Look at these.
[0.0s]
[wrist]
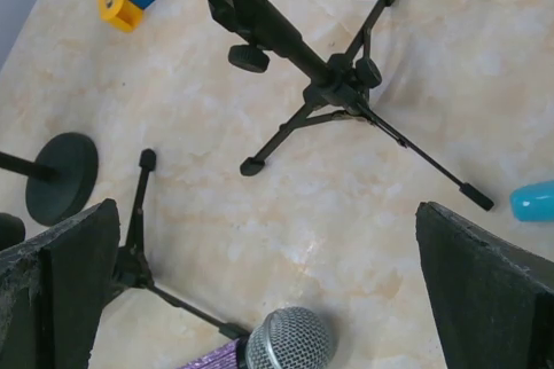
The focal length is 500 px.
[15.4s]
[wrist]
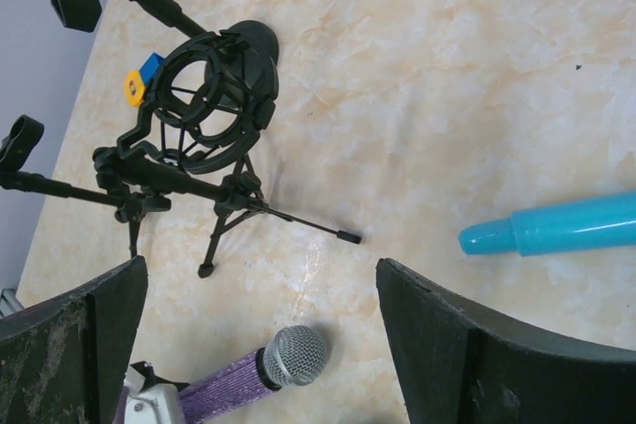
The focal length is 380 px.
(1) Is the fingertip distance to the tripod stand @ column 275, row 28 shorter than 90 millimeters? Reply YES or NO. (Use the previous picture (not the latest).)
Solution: NO
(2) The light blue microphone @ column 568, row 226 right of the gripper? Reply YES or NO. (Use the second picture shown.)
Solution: YES
